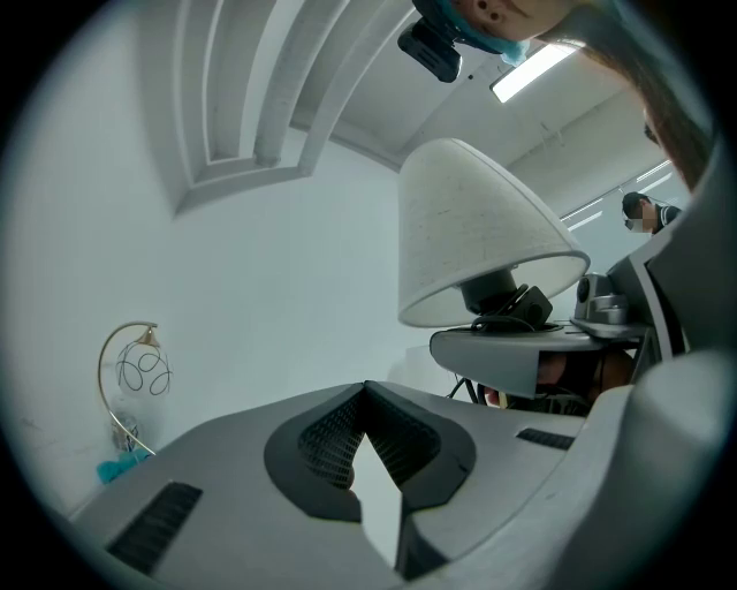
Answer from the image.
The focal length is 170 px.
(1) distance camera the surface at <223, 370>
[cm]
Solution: 40.4 cm
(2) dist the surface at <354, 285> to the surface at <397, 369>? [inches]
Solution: 16.3 in
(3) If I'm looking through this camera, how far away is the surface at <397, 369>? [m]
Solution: 0.720 m
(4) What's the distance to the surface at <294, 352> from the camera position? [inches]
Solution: 21.0 in
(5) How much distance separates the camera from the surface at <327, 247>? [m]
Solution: 0.725 m
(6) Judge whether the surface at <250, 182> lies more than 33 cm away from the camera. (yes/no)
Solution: Yes
